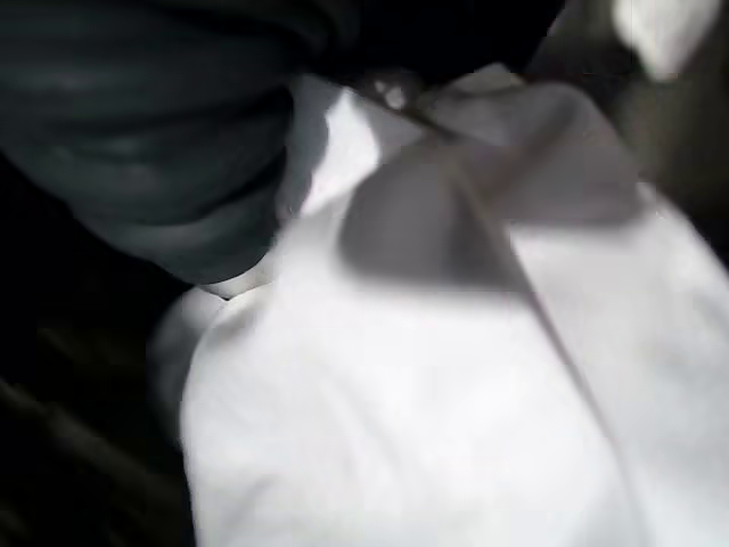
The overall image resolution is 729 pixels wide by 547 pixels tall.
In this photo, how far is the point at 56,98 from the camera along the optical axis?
8.2cm
